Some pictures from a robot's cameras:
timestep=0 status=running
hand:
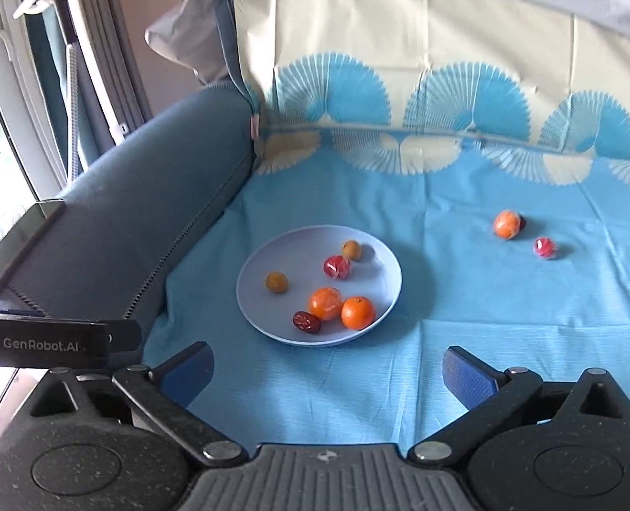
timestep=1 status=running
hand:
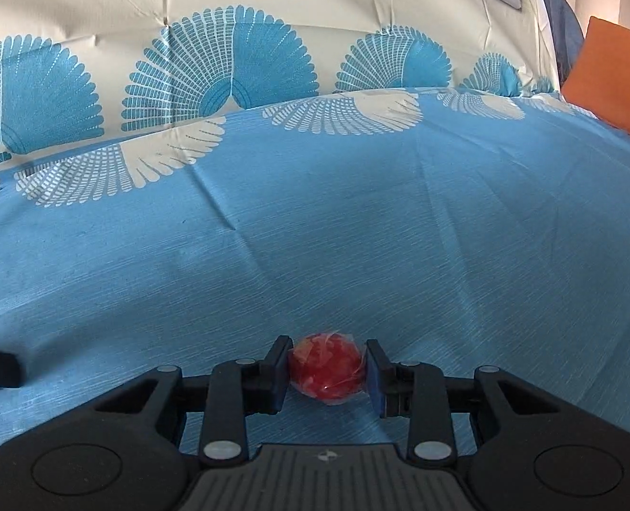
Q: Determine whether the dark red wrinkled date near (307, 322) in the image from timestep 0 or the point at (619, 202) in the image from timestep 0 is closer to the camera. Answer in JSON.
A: {"value": "dark red wrinkled date near (307, 322) in the image from timestep 0"}
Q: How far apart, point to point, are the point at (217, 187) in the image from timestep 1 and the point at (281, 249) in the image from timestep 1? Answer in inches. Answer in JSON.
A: {"value_in": 3.9}
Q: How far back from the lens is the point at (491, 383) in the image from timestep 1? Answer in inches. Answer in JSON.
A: {"value_in": 3.1}
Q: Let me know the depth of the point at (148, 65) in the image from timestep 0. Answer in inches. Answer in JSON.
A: {"value_in": 36.2}
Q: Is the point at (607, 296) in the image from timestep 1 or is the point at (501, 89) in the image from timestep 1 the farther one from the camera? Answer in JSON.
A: {"value": "point at (501, 89) in the image from timestep 1"}
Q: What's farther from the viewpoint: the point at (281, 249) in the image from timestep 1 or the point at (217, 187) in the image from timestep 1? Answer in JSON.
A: {"value": "point at (217, 187) in the image from timestep 1"}
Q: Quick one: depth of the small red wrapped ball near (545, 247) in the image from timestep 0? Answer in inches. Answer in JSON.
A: {"value_in": 16.2}
